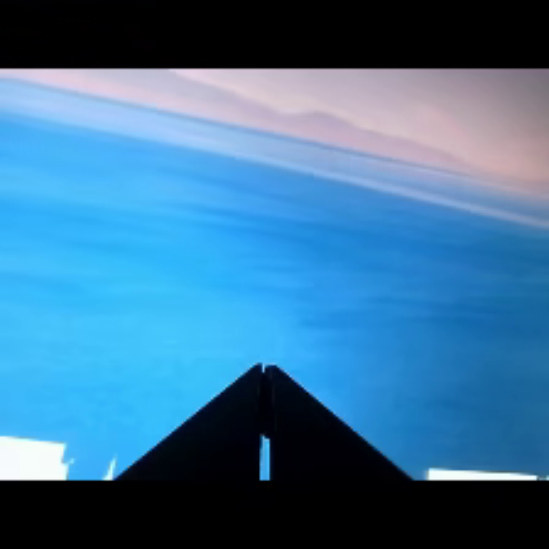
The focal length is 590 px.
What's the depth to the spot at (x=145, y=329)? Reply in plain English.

The depth is 49.2 cm.

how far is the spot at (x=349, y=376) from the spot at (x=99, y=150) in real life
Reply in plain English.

Roughly 29.4 cm.

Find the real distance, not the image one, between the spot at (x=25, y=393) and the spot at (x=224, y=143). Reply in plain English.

My estimate is 26.9 cm.

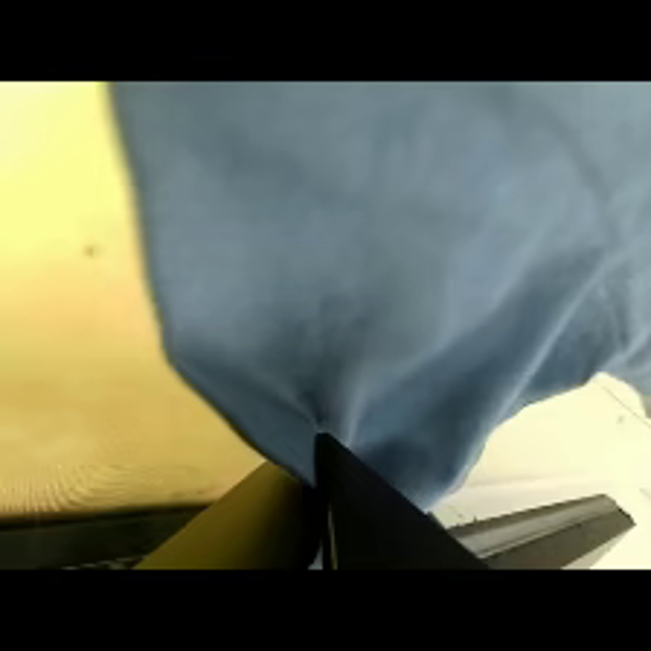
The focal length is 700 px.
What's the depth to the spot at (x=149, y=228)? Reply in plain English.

The depth is 10.5 cm.

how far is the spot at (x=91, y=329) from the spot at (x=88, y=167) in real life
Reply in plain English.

Roughly 3.2 cm.

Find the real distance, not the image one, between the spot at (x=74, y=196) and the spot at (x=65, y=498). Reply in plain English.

My estimate is 7.7 cm.

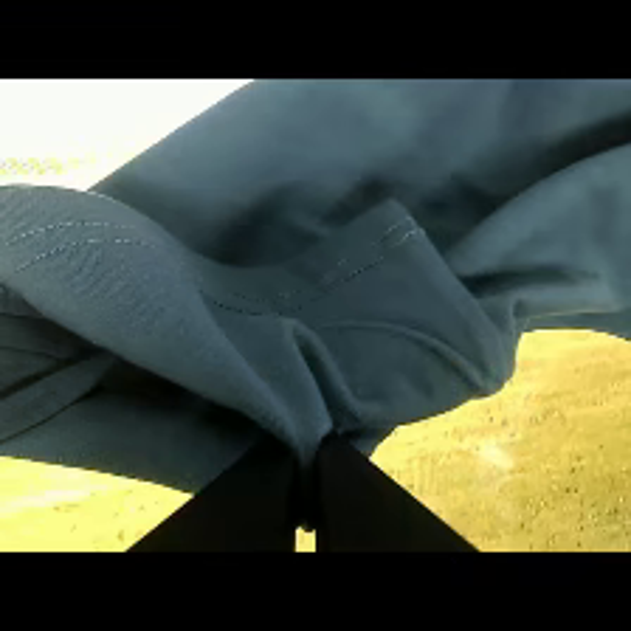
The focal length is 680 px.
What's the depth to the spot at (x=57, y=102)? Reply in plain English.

The depth is 18.8 cm.

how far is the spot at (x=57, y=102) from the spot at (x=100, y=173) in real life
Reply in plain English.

Roughly 2.2 cm.

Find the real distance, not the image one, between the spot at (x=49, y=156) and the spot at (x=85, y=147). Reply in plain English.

My estimate is 1.0 cm.

